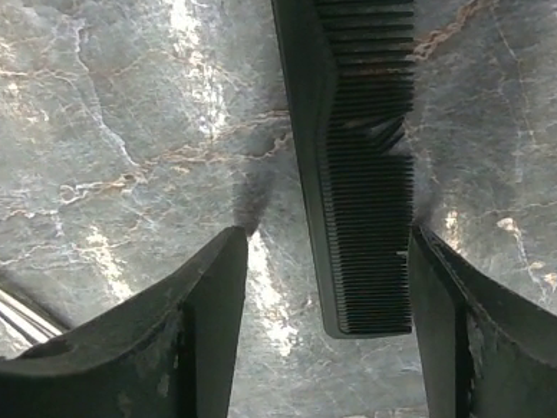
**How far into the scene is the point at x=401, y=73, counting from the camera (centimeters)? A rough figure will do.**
12 cm.

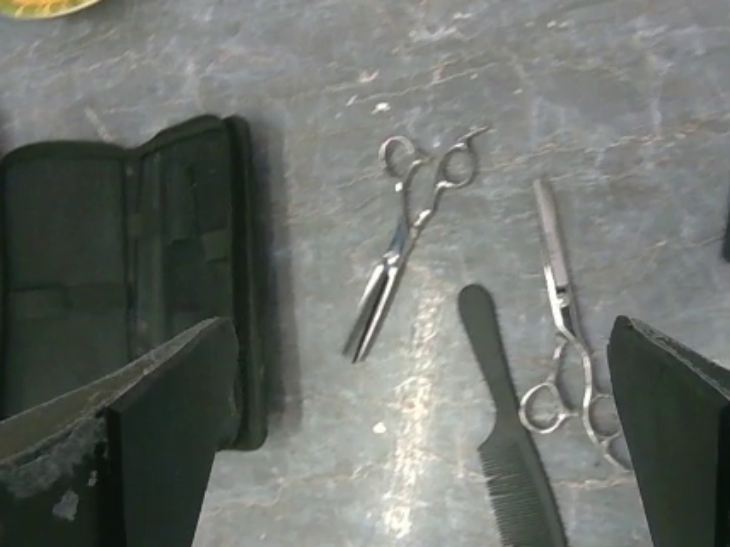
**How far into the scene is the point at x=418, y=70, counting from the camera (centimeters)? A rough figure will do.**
42 cm.

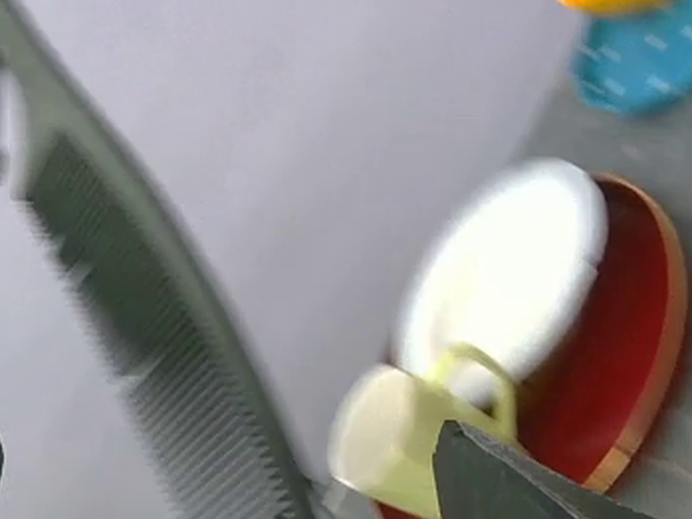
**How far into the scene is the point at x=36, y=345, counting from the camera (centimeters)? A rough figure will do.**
67 cm.

